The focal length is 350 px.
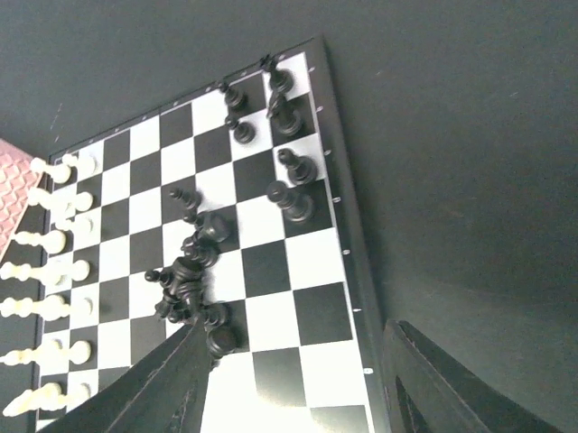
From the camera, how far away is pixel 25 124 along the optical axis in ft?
1.310

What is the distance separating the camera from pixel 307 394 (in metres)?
0.191

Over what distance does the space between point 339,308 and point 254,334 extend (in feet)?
0.179

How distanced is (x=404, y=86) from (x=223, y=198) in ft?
0.458

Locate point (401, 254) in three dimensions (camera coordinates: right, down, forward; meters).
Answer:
(0.067, 0.021, 0.203)

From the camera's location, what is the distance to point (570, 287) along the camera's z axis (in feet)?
0.553

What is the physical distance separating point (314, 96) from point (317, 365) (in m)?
0.165

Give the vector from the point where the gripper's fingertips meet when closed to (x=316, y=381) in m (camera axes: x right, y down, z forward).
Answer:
(0.014, 0.056, 0.095)

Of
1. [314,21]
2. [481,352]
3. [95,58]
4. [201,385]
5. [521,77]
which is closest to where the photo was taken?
[201,385]

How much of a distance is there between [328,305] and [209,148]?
0.141 meters

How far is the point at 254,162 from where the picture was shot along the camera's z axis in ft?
0.785

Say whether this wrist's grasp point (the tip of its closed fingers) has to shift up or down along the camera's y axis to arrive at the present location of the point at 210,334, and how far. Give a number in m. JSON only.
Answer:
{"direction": "down", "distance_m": 0.036}

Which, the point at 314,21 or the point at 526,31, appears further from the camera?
the point at 314,21

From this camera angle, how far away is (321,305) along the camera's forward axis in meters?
0.199

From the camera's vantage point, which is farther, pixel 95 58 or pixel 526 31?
pixel 95 58

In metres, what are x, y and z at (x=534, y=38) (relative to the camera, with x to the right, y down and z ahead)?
(0.143, -0.103, 0.200)

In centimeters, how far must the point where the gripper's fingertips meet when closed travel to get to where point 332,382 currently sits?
10.9

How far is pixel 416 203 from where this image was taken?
0.677 feet

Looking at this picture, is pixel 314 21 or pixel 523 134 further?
pixel 314 21

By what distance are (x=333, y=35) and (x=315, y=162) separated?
106 millimetres

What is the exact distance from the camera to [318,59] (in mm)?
238

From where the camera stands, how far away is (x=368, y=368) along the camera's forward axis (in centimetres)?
18.2

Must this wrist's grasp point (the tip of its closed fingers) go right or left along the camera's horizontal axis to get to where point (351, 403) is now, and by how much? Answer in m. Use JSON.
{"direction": "right", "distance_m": 0.032}

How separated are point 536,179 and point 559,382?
0.099 m

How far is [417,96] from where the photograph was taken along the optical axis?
221 mm

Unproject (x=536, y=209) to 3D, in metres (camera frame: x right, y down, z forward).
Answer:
(0.130, -0.004, 0.181)

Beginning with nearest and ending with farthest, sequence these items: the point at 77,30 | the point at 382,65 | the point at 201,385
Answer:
1. the point at 201,385
2. the point at 382,65
3. the point at 77,30
